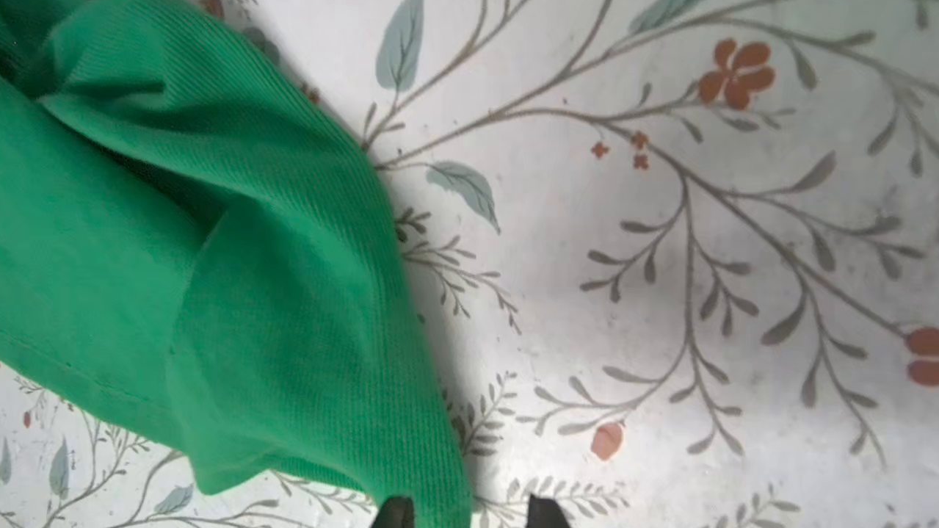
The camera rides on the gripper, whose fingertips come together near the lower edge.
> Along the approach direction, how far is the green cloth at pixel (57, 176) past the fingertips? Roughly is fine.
Roughly 0.09 m.
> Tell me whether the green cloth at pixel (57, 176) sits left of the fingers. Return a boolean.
True
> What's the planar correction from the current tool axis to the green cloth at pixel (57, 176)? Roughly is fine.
Left by 0.13 m / up by 0.04 m.
